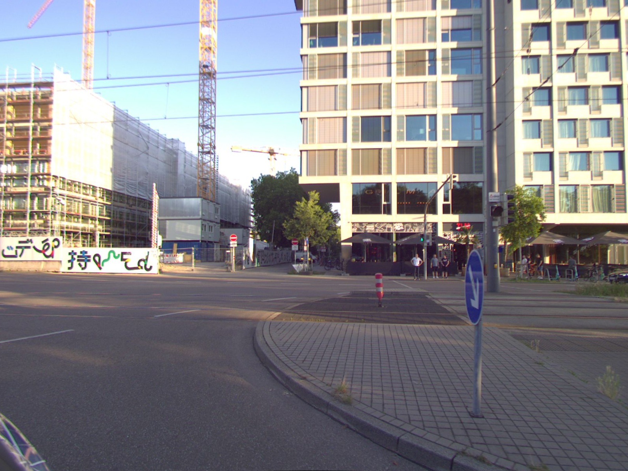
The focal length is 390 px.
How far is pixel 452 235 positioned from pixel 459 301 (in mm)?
26329

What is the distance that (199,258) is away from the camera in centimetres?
5143

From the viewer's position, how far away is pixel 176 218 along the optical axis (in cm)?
5204

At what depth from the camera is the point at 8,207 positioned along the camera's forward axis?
45.2 m

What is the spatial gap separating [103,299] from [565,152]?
120 feet

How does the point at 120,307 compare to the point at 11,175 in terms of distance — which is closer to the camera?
the point at 120,307

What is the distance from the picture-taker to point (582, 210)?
33276 mm

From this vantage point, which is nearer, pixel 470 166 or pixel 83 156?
pixel 470 166

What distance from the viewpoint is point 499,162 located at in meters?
35.9

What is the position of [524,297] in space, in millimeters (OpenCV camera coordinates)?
(6594, 1893, 12216)

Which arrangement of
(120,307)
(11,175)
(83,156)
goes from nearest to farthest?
(120,307) → (11,175) → (83,156)

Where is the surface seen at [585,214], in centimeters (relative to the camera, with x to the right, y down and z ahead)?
(2304, -170, 3303)

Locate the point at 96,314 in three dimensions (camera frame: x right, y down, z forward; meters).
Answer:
(-5.14, 1.81, 9.30)

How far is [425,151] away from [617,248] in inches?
745

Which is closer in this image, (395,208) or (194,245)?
(395,208)

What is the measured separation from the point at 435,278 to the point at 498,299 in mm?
17763

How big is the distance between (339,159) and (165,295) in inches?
1054

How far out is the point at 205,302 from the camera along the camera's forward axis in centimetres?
1152

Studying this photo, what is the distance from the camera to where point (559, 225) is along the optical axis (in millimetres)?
35573

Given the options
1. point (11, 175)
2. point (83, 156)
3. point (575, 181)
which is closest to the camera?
point (575, 181)

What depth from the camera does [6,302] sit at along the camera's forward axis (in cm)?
1144

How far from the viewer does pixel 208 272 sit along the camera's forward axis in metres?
34.6

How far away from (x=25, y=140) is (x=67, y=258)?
20438 mm
